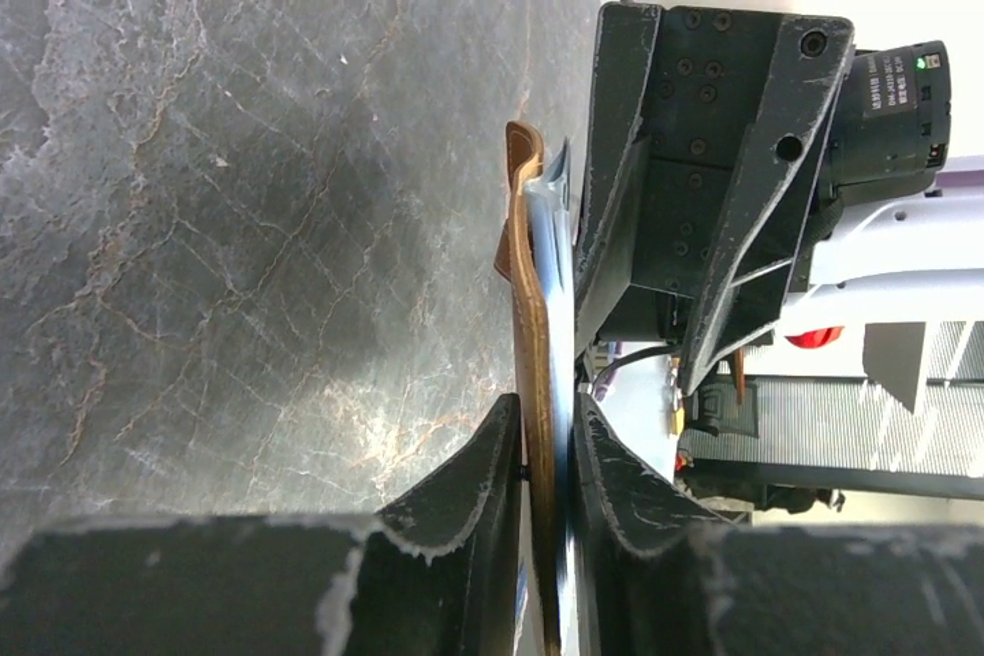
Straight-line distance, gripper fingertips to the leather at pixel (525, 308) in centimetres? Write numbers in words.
Five centimetres
